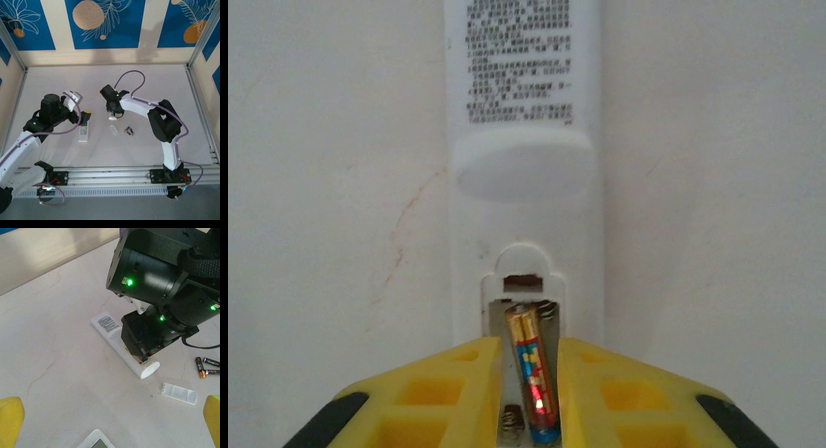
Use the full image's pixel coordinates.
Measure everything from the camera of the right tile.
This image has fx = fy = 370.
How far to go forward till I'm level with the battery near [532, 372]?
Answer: 0.7 cm
